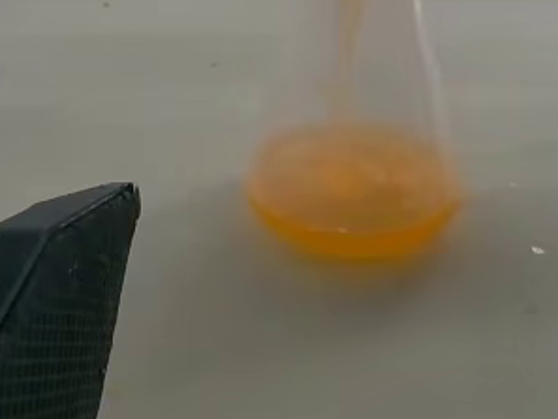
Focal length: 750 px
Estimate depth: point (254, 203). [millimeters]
301
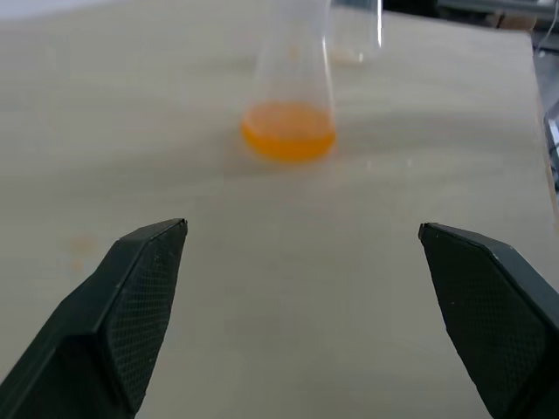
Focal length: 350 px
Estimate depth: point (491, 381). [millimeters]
68
